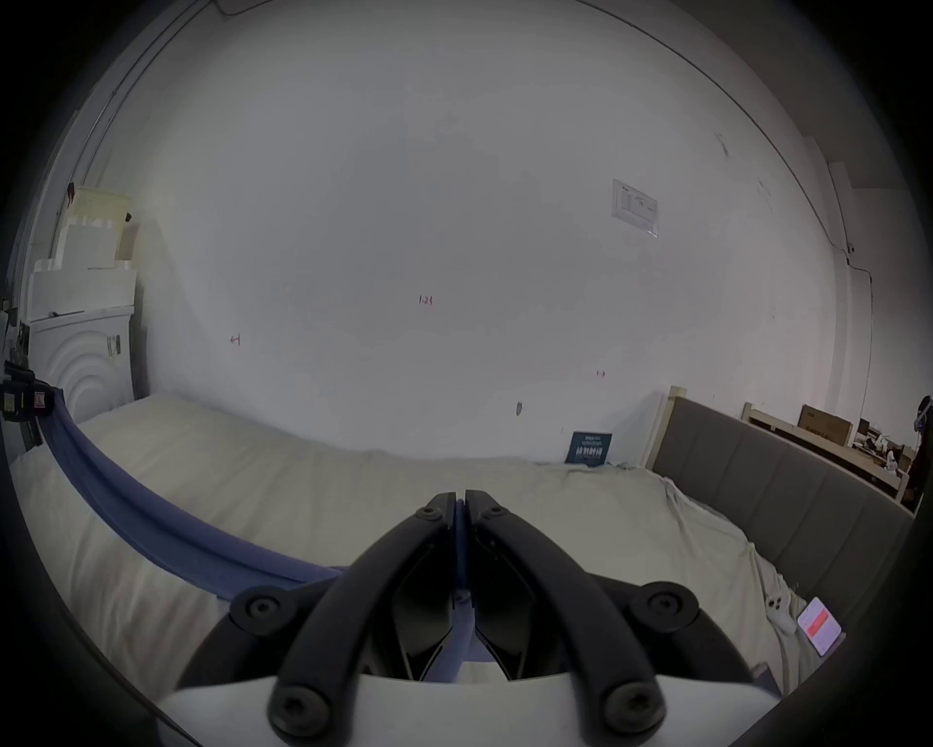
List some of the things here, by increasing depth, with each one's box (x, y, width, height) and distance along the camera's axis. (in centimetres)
white paper sign: [612, 179, 46, 59]; 76.4 cm
dark blue book: [565, 432, 47, 35]; 92.3 cm

